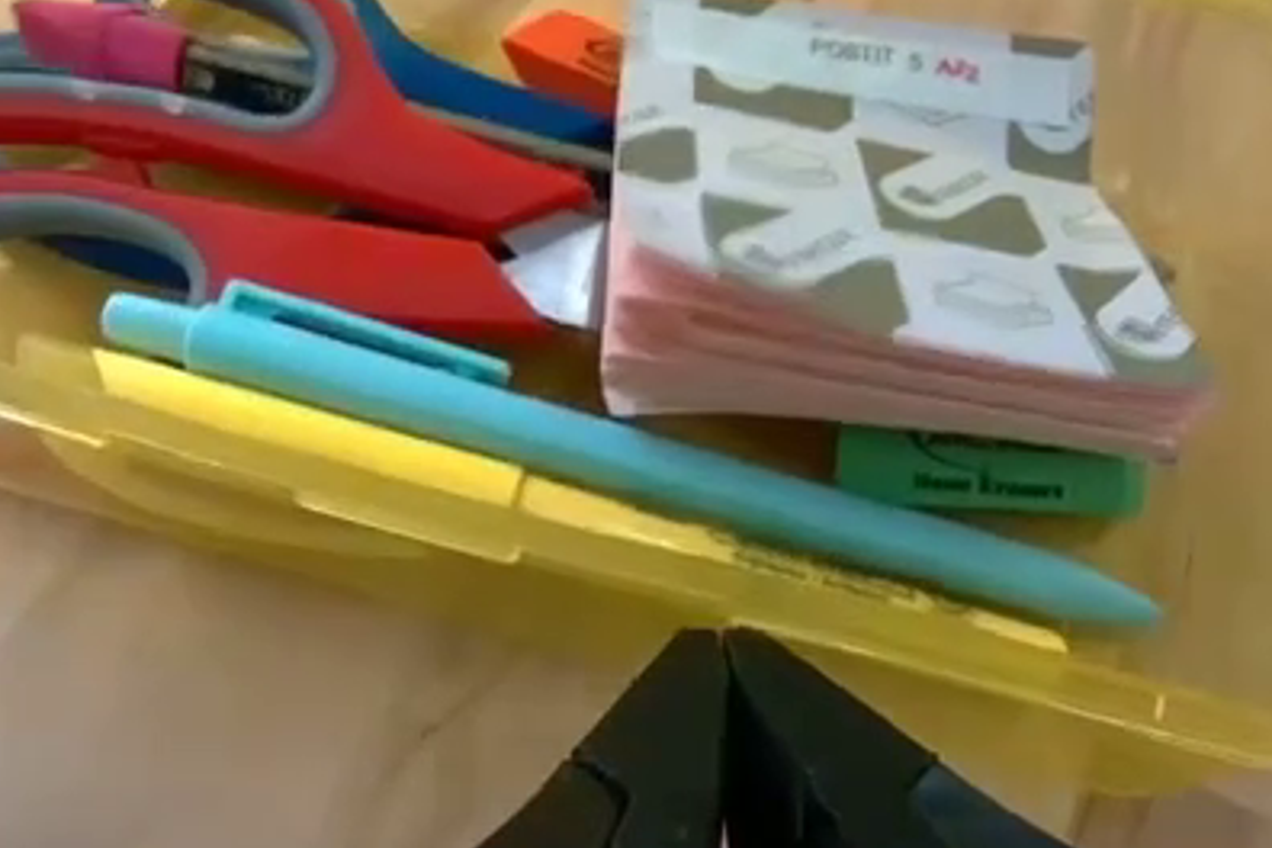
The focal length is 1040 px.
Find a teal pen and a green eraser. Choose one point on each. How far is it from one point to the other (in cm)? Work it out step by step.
Teal pen: pixel (669, 477), depth ~ 13.2 cm
Green eraser: pixel (990, 477), depth ~ 14.1 cm
Difference across the image ~ 4.4 cm
Depth difference = 14.1 - 13.2 = 0.9 cm
Distance = sqrt(difference across the image**2 + depth difference**2) = sqrt(4.4**2 + 0.9**2) = 4.5 cm
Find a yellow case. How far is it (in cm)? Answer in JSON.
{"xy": [570, 557], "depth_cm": 12.5}
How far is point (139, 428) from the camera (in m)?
0.130
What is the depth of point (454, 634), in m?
0.138
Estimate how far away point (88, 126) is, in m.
0.139
